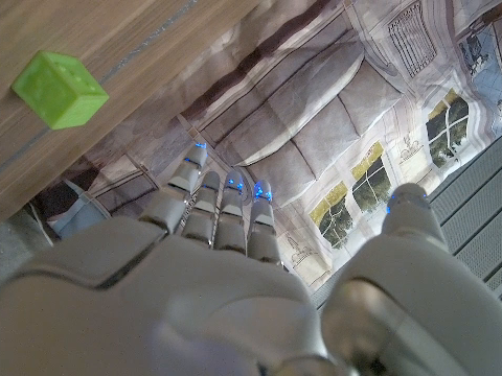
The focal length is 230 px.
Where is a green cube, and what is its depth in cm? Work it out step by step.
Pixel: (55, 85)
Endpoints: (36, 112), (83, 66)
Apparent size = sqrt((83 - 36)^2 + (112 - 66)^2) = 66 px
True size: about 7.4 cm
Distance from the camera = focal length * true size / apparent size = 230 * 7.4 / 66 = 25.8 cm
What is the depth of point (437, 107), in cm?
79.0
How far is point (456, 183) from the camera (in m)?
1.69
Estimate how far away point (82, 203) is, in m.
0.64
